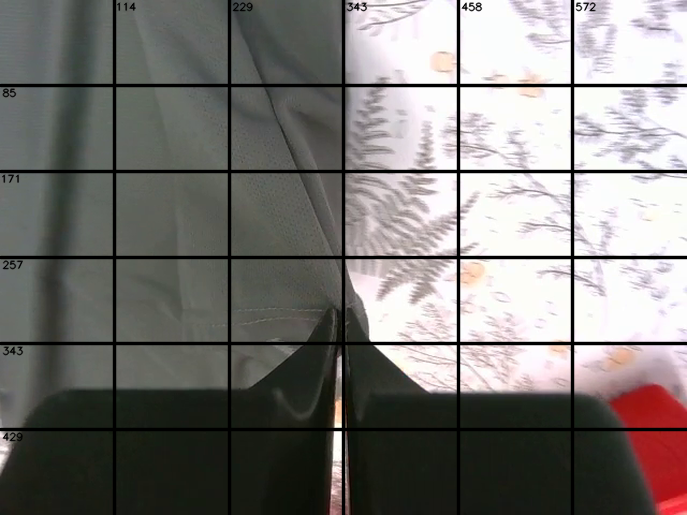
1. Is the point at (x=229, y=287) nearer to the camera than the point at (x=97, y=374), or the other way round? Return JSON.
{"answer": "point at (x=229, y=287)"}
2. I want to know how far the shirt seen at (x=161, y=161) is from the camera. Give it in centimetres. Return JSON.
{"answer_cm": 19.6}
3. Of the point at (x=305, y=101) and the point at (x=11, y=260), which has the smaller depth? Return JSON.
{"answer": "point at (x=305, y=101)"}
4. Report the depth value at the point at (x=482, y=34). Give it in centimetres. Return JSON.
{"answer_cm": 17.9}
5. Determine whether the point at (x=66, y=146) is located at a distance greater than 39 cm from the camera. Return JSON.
{"answer": false}
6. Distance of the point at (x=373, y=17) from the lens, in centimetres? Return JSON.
{"answer_cm": 17.6}
